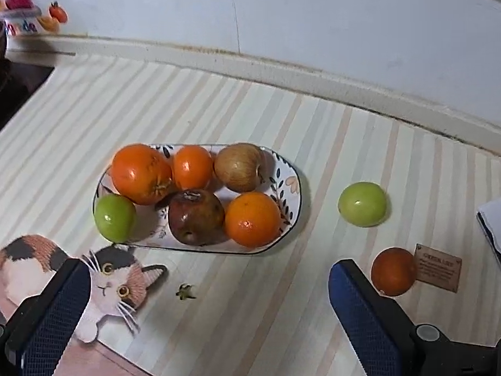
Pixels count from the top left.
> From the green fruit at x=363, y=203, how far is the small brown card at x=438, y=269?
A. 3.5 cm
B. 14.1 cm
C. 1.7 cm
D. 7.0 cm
B
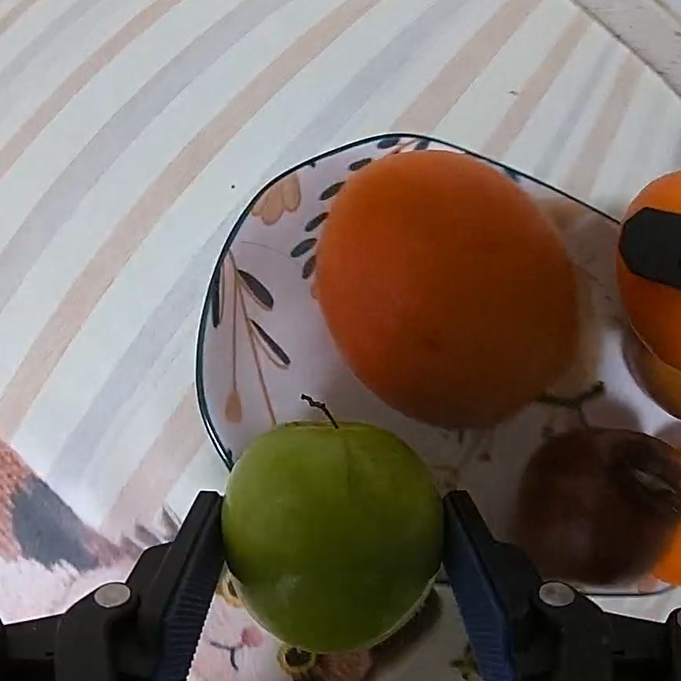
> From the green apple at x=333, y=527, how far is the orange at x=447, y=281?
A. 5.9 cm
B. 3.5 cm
A
